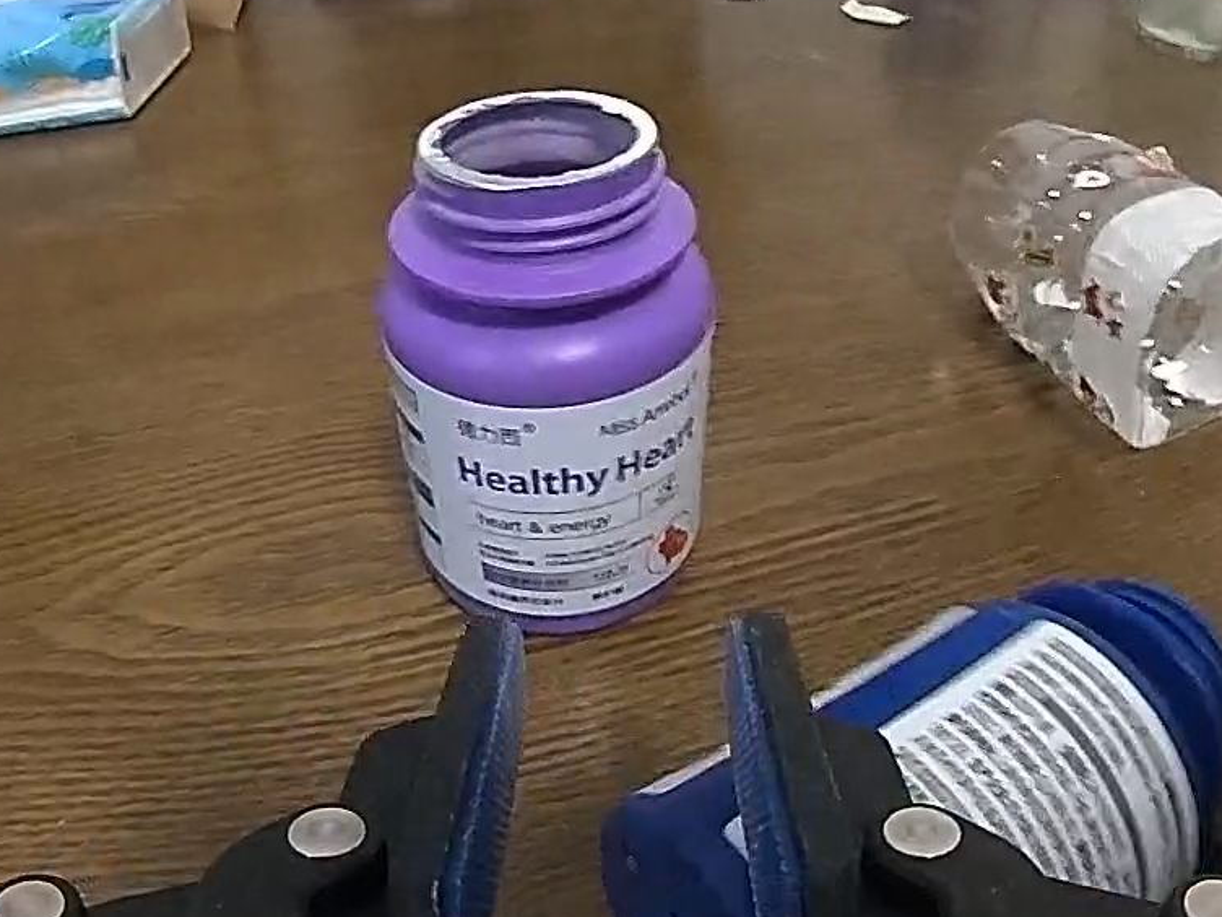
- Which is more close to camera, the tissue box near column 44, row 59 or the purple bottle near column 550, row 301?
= purple bottle
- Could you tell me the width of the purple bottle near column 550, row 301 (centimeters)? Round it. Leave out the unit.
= 6
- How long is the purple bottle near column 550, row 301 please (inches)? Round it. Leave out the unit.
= 4
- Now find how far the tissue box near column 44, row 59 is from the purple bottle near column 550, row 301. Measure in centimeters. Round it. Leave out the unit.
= 41
